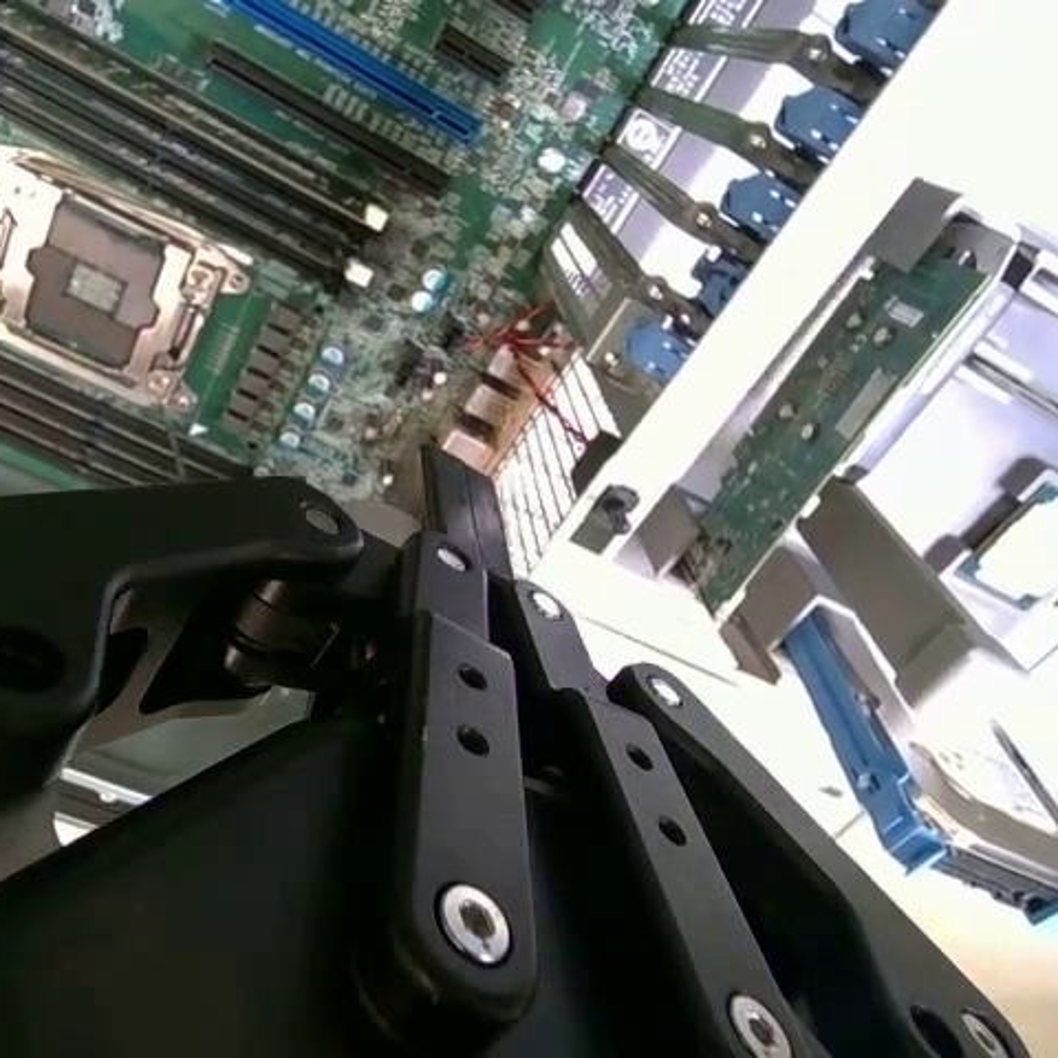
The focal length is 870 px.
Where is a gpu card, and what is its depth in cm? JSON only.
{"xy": [821, 411], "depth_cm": 32.3}
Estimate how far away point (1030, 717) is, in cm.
48.2
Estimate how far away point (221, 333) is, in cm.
34.0
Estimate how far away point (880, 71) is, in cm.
18.9
